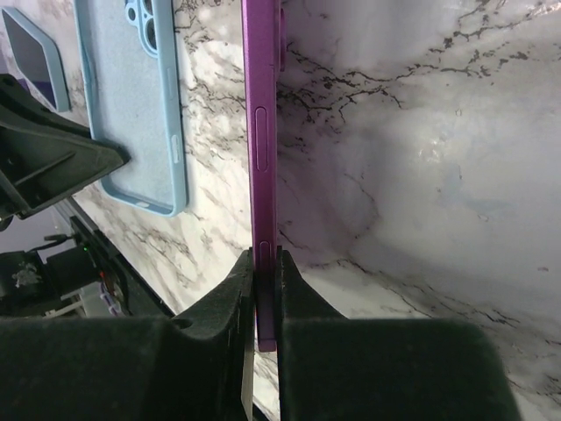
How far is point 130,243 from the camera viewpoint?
39.4cm

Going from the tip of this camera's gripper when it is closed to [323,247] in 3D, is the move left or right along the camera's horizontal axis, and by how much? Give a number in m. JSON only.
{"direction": "right", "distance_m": 0.025}

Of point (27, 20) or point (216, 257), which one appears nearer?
point (216, 257)

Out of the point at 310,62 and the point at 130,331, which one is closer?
the point at 130,331

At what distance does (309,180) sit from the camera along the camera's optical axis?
153 millimetres

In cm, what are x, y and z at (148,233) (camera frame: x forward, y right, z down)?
(33.3, -13.0, 2.1)

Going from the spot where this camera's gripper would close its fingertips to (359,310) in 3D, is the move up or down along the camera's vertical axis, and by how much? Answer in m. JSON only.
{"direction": "down", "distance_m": 0.026}

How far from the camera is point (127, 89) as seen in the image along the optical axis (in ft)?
0.783

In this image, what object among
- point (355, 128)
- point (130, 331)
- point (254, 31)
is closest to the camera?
point (130, 331)

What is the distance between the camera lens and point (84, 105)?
13.42 inches

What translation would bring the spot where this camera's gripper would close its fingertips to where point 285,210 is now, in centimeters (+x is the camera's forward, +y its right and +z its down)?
(2.4, 0.7, -2.0)

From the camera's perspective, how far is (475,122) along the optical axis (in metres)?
0.098

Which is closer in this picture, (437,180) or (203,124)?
(437,180)

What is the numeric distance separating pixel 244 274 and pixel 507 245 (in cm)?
8.1

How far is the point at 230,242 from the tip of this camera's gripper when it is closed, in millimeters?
79

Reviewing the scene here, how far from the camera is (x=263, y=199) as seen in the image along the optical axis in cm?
9.8

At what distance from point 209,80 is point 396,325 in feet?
0.575

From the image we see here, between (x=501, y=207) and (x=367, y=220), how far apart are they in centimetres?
4.9

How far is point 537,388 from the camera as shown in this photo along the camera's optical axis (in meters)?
0.112

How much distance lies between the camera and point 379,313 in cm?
15.1

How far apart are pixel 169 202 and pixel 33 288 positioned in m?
0.333

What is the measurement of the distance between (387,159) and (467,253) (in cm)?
4.1

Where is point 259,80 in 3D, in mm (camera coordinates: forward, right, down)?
(82, -5, -32)

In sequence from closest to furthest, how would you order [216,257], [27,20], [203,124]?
[203,124], [216,257], [27,20]

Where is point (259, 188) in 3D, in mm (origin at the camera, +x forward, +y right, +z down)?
(96, -6, -7)

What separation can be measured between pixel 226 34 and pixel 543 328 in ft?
0.551

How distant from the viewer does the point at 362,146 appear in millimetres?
128
